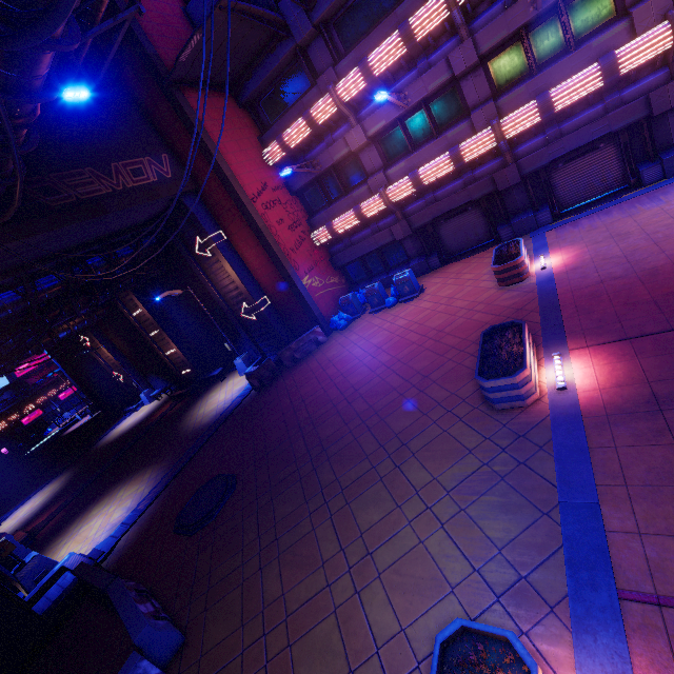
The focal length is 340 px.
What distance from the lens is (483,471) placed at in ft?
20.2

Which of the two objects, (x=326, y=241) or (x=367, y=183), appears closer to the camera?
(x=367, y=183)

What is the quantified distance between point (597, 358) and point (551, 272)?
16.2 ft

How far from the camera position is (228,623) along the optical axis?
6320mm

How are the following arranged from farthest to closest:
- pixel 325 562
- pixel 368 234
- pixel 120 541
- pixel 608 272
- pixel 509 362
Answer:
pixel 368 234 > pixel 120 541 > pixel 608 272 > pixel 509 362 > pixel 325 562

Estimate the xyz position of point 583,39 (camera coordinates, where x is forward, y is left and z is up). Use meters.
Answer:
(11.56, -8.47, 10.21)

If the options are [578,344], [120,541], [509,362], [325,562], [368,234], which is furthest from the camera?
[368,234]

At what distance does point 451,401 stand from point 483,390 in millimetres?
1205

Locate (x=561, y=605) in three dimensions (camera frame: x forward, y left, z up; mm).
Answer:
(4086, -2726, -3250)

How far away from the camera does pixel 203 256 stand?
56.7 feet

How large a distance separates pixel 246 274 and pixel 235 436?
8.22 m

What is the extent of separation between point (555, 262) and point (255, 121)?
15.7 meters

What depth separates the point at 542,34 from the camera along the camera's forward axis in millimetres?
11992

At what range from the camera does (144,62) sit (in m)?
13.5

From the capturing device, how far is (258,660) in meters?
5.45

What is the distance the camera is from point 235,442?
12.7 metres

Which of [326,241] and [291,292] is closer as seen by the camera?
[291,292]

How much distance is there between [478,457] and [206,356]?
801 inches

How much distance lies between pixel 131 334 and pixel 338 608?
84.9 feet

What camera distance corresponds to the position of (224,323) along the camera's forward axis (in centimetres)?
2045

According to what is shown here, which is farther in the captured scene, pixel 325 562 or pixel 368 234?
pixel 368 234

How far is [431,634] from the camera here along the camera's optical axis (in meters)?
4.53

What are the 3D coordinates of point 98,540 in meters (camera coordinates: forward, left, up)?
(11.95, 8.46, -7.22)
